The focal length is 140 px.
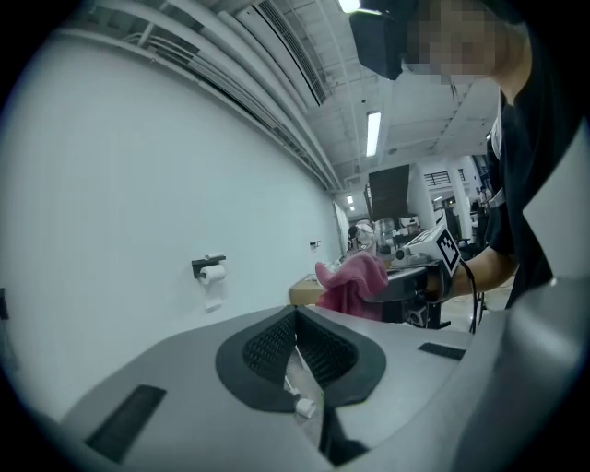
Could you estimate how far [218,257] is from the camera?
0.699 metres

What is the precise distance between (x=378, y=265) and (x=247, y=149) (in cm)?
147.8

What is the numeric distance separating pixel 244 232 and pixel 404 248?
990mm

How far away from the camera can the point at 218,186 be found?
0.877 m

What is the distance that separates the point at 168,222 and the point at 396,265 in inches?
35.25

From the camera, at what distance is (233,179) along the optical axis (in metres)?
1.006

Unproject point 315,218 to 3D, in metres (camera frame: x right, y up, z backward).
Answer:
(0.430, 0.326, -2.581)

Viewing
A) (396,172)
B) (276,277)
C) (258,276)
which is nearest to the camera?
(258,276)

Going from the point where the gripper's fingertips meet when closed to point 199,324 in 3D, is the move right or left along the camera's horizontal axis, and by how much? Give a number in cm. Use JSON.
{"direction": "left", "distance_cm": 50.2}

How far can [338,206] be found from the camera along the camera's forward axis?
4665 millimetres

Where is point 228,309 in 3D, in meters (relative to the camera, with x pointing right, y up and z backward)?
(-0.400, -0.454, -0.767)

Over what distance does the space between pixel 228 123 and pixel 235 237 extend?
105.9cm

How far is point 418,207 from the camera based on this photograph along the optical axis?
3.060 meters

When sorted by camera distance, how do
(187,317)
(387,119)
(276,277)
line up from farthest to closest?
(387,119), (276,277), (187,317)

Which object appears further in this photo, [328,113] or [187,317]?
[328,113]

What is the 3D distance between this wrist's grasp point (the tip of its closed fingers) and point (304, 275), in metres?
1.712

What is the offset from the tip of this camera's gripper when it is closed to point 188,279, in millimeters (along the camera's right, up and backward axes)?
(-546, -172, -498)

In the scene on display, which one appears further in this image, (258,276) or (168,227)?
(258,276)

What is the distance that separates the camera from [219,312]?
2.342ft

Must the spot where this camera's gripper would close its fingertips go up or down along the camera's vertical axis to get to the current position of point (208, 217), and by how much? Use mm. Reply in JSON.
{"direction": "up", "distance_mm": 172}

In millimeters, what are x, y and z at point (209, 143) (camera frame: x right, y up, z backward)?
(-612, 688, -830)

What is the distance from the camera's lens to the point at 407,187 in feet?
10.840

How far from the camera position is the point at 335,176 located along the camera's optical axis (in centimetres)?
299.7

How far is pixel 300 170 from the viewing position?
2.409 meters

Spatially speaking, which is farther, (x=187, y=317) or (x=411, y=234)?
(x=411, y=234)

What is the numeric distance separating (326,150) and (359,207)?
2.717m

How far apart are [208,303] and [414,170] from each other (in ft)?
15.607
